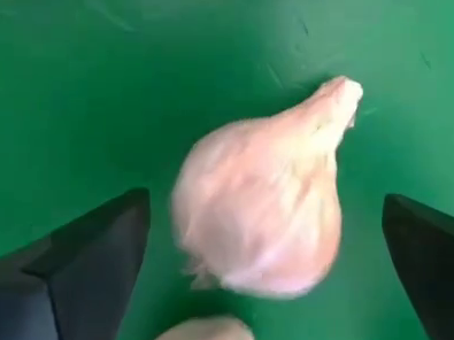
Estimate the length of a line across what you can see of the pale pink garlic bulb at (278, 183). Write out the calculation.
Physical span: about 3.9 cm
Opposite edges: (181, 168), (335, 192)
Span in pixels = sqrt((335 - 181)^2 + (192 - 168)^2) = 156 px
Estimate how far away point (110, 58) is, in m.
0.112
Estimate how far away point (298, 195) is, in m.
0.086
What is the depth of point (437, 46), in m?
0.114
